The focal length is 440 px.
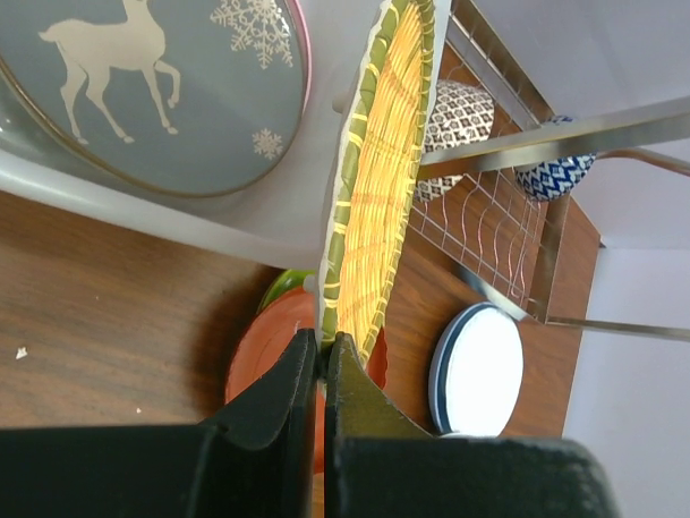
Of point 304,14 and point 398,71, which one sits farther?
point 304,14

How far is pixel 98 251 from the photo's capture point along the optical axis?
0.999 ft

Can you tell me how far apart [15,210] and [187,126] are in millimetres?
118

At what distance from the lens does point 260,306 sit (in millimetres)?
374

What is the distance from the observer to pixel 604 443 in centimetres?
83.6

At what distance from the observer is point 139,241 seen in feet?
1.057

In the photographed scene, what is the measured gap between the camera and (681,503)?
0.727m

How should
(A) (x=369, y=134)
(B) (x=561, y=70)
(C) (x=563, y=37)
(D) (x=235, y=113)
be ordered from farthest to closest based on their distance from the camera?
1. (B) (x=561, y=70)
2. (C) (x=563, y=37)
3. (D) (x=235, y=113)
4. (A) (x=369, y=134)

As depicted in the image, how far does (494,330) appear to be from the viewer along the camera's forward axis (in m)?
0.582

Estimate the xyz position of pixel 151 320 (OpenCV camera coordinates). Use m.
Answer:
(-0.145, 0.046, 0.329)

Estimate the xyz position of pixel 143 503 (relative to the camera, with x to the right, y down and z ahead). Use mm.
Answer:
(-14, 17, 30)

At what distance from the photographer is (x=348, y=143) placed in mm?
123

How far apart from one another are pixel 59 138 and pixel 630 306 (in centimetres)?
101.5

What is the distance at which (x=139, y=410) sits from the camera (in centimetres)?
32.5

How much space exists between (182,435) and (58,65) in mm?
287

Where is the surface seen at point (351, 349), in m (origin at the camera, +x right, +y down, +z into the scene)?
(0.002, 0.025, 0.123)

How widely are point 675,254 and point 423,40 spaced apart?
3.129 feet

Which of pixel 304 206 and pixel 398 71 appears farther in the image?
pixel 304 206

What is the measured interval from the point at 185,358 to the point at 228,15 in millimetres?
262

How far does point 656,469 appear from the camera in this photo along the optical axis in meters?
0.767

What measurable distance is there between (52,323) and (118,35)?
0.617 feet

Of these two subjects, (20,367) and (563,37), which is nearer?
(20,367)

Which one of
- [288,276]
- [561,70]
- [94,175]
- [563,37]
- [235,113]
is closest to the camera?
[94,175]
